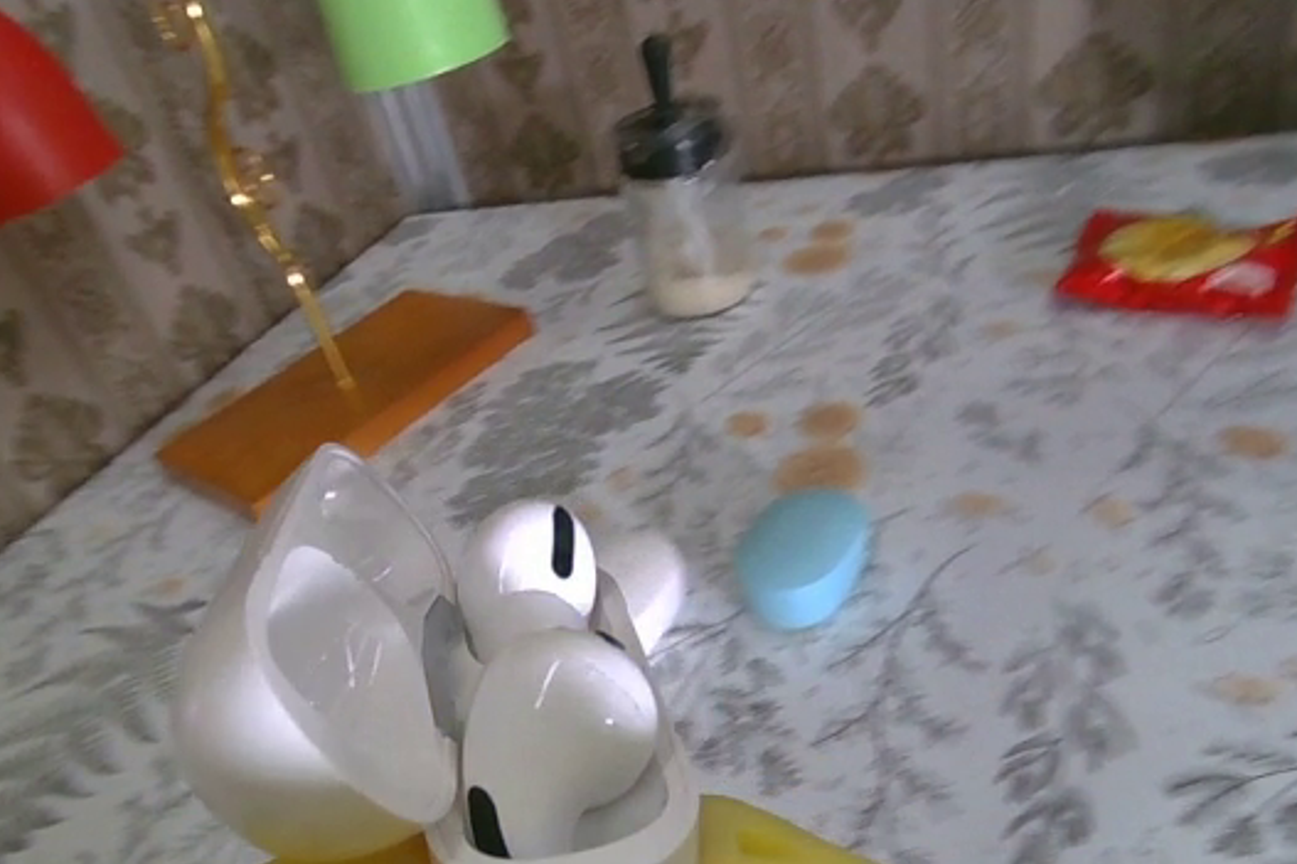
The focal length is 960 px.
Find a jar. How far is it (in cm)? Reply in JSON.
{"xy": [680, 210], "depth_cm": 52.6}
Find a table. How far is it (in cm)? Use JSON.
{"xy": [1049, 653], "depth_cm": 31.3}
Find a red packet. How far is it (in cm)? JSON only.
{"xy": [1197, 259], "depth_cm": 43.5}
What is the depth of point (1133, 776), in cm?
27.2
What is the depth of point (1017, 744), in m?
0.29
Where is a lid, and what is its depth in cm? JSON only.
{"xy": [299, 690], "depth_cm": 6.3}
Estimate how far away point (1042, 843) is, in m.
0.26
